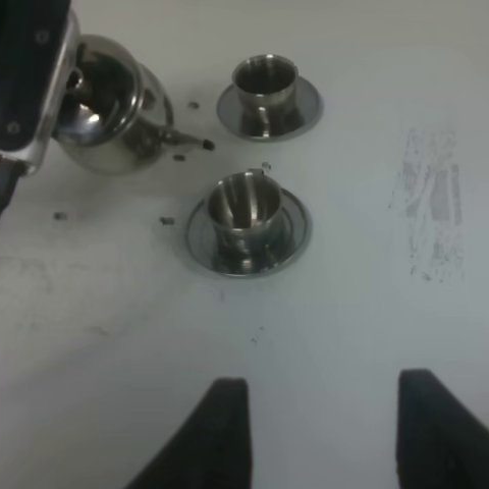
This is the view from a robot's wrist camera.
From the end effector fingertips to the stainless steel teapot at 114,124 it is 27.0 cm.
